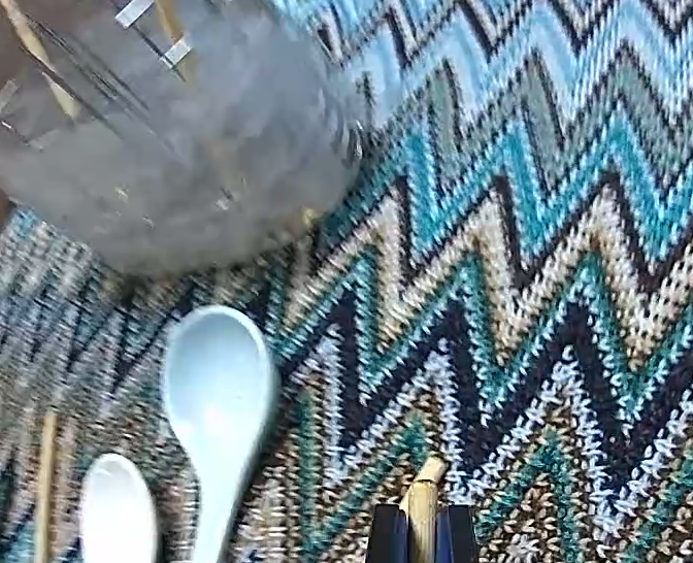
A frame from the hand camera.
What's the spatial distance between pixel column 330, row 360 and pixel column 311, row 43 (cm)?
11.5
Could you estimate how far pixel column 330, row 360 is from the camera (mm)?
210
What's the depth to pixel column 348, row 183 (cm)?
23.9
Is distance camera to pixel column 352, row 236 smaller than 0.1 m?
no
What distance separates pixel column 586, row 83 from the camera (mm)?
224
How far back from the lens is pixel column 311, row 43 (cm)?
22.4
